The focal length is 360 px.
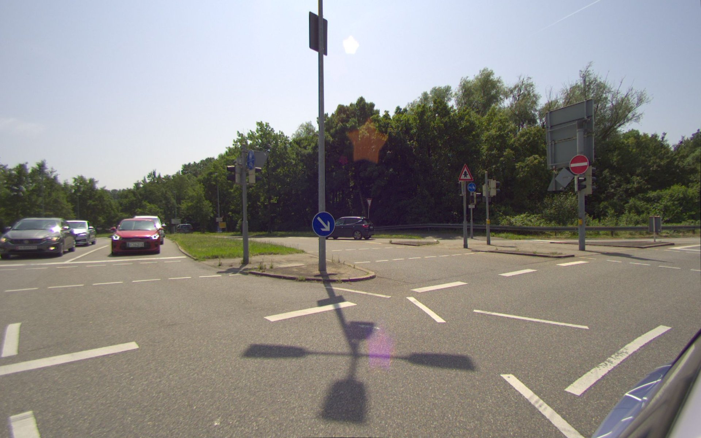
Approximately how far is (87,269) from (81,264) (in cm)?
172

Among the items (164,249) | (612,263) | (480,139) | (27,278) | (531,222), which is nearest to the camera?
(27,278)

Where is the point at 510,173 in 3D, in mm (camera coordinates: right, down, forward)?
(13931, -3332, 30592)

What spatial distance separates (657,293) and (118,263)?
13725mm

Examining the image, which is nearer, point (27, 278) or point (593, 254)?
point (27, 278)

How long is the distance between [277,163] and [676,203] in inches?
1407

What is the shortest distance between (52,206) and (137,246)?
71.4 metres

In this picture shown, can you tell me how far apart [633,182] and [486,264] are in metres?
38.1

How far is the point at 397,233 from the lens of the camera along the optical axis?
27.9 metres

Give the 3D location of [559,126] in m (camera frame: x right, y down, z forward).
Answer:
(9.14, -3.64, 15.51)

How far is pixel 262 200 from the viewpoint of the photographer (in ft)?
156

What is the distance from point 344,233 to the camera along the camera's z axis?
24624 mm

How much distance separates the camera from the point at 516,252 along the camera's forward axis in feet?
43.5

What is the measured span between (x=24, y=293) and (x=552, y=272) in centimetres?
1110

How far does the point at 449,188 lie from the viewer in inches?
1202

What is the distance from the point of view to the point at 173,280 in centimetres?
795

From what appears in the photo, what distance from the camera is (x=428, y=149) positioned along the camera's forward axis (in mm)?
32217

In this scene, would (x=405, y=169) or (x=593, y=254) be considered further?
(x=405, y=169)

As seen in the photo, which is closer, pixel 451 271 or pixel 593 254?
pixel 451 271

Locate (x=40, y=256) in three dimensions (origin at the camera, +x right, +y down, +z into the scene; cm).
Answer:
(-1175, 152, 1396)

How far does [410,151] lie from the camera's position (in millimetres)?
31291

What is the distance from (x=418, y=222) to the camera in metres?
31.9

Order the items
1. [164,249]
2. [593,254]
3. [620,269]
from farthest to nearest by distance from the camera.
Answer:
1. [164,249]
2. [593,254]
3. [620,269]
